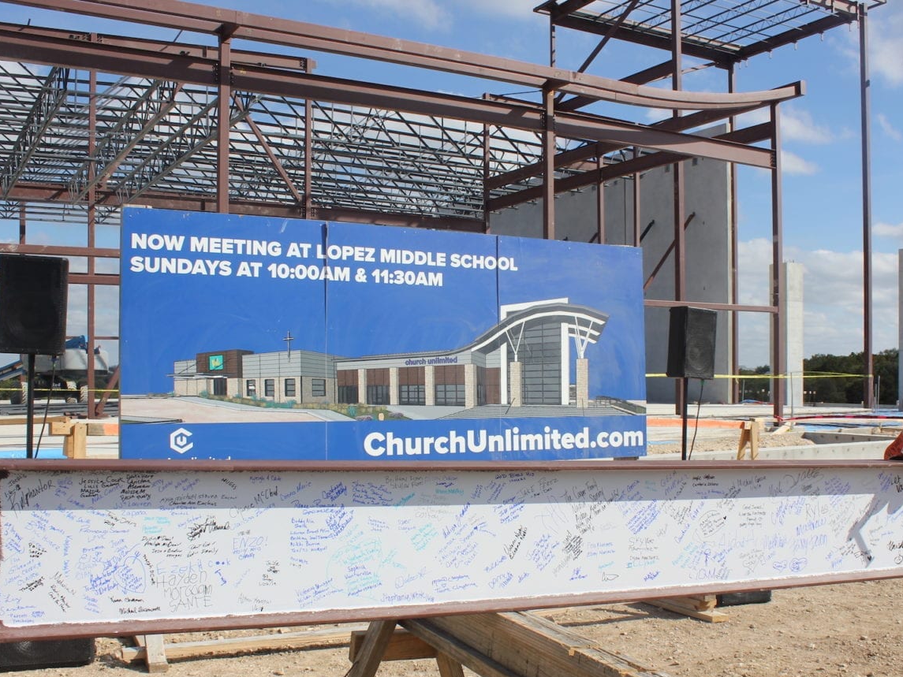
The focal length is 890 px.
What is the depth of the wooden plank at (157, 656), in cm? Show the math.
Edges: (151, 634), (158, 672)
Physical size ~ 26.9 cm
Size in pixels = sqrt((158 - 151)**2 + (672 - 634)**2) = 39 px
Distance from the camera = focal length * physical size / size in pixels = 890 * 26.9 / 39 = 613.9 cm
